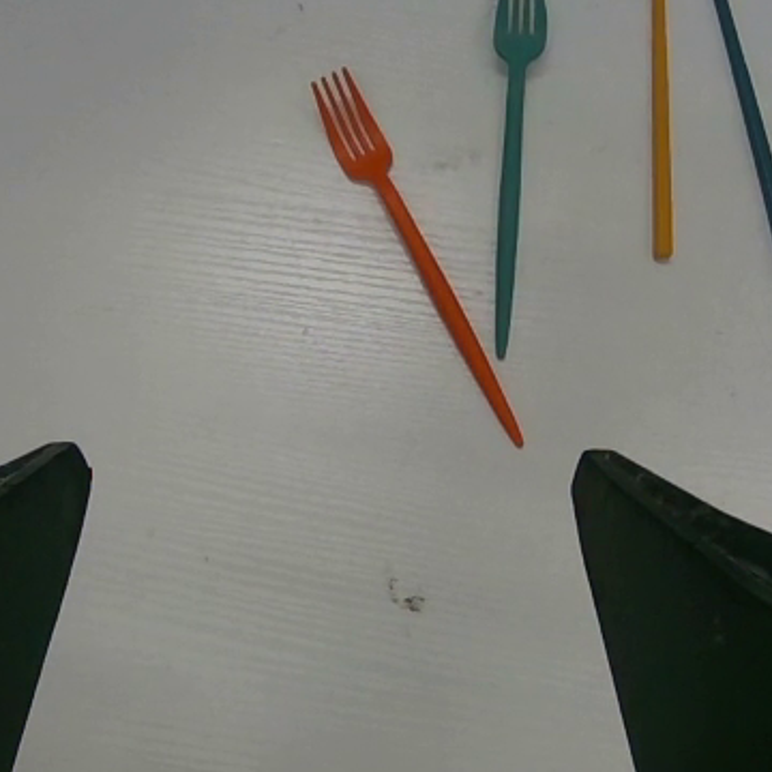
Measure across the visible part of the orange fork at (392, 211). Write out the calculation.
True span: about 16.9 cm
Endpoints: (324, 76), (495, 417)
Span in pixels = sqrt((495 - 324)^2 + (417 - 76)^2) = 381 px
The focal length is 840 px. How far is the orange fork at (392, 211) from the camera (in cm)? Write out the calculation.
Distance = focal length * true span / span in pixels = 840 * 16.9 / 381 = 37.3 cm
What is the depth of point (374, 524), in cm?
33.6
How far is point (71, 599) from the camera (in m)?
0.33
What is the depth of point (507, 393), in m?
0.34
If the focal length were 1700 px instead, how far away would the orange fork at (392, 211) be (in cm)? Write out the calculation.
Distance = focal length * true span / span in pixels = 1700 * 16.9 / 381 = 75.4 cm
